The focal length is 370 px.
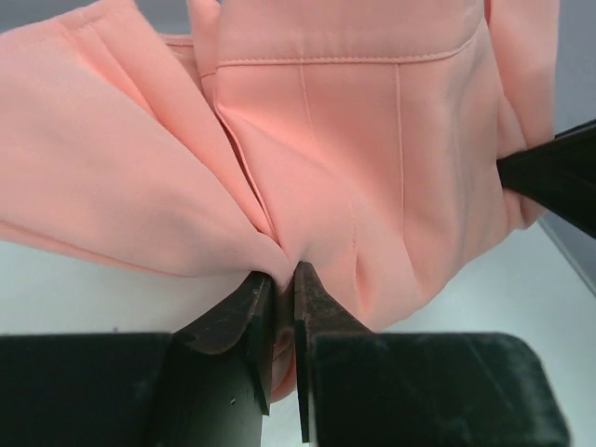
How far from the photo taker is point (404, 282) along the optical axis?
195 mm

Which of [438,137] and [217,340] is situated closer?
[217,340]

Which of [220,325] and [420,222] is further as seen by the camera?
[420,222]

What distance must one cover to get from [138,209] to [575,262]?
1.790 ft

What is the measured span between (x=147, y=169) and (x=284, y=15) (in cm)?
8.7

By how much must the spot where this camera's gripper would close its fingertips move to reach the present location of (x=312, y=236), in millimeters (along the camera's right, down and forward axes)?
(11, -13, 12)

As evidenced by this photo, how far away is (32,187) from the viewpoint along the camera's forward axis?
12.2 centimetres

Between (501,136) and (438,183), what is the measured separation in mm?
65

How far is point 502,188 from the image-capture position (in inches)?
9.18

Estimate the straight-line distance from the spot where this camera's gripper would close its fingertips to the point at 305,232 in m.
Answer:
0.019

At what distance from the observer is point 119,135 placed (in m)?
0.127

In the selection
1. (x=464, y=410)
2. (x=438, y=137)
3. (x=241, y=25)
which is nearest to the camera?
(x=464, y=410)

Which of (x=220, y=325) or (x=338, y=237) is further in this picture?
(x=338, y=237)

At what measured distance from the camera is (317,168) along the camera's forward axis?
0.563ft

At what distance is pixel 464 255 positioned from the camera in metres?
0.229

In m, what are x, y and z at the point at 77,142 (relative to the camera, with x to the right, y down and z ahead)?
(-0.077, -0.030, 0.124)

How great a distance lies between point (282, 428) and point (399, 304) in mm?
132

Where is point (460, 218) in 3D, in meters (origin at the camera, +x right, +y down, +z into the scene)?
(0.092, -0.006, 0.208)

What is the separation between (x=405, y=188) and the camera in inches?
7.65

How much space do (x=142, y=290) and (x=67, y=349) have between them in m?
0.242

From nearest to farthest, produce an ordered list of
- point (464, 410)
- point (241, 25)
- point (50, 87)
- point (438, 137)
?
point (464, 410) < point (50, 87) < point (241, 25) < point (438, 137)

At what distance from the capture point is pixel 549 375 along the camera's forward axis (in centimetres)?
36.3

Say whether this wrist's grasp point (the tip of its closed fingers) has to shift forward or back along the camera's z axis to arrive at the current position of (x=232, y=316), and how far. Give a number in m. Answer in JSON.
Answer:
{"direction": "back", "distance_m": 0.061}

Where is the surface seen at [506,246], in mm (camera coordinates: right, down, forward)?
(241, 21, 424)

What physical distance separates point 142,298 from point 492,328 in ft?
1.069

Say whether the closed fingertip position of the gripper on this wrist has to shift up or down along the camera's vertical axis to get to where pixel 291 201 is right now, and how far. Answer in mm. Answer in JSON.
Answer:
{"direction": "up", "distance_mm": 28}

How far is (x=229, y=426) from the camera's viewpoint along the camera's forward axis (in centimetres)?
6.1
